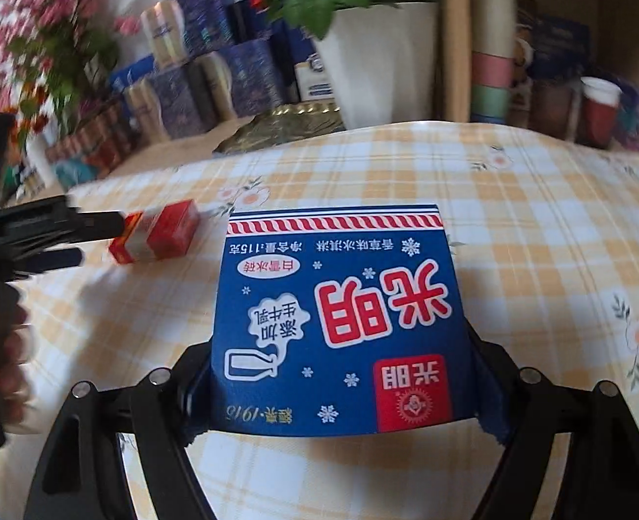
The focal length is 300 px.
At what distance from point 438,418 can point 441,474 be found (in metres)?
0.07

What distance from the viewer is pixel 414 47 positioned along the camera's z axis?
0.28m

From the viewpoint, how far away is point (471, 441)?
11.4cm

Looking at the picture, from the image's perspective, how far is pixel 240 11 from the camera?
0.44 m

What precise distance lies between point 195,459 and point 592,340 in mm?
241

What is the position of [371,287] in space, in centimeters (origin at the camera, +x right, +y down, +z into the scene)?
(1.7, 0.9, 9.7)

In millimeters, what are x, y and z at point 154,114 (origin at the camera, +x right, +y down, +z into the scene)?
(-389, -322, 564)

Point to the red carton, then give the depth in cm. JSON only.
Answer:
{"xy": [158, 229], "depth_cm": 24.8}

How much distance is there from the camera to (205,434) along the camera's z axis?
0.14 meters

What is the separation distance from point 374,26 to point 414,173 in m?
0.17

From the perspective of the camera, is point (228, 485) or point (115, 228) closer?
point (228, 485)

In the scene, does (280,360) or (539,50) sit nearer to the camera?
(280,360)

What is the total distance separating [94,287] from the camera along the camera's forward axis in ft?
0.81

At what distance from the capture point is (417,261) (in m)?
0.10

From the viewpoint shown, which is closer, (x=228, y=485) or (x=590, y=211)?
(x=228, y=485)

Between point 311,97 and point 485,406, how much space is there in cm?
63.0

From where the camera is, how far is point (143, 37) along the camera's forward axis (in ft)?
1.96

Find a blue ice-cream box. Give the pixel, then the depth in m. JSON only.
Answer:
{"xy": [339, 315], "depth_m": 0.093}

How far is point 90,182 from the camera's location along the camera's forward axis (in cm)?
54.0
